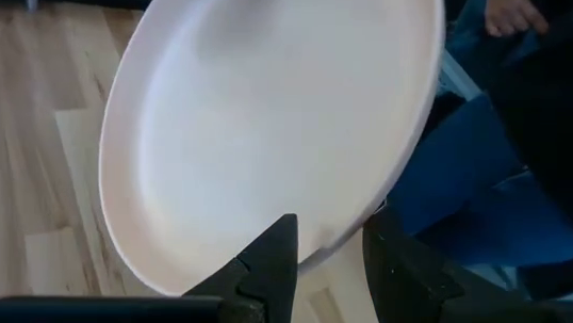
Please tell me the depth of pixel (431,158) as seen from the camera. No need to be exact.
82 cm
i need the depth for pixel (268,256)
No need to be exact.
7 cm
how far away is pixel (205,309) from the camera in this shot
No need to be exact.
3 cm
how far away is pixel (250,211) from the camera in this shot
No need to be exact.
16 cm
Which has the larger depth value, pixel (121,170) or pixel (61,53)?
pixel (61,53)
Check whether the distance from the camera to pixel (144,256) is below 40 cm. Reply YES or NO.
YES
How far is pixel (431,158) to pixel (61,53)? No need to be exact.
75 cm
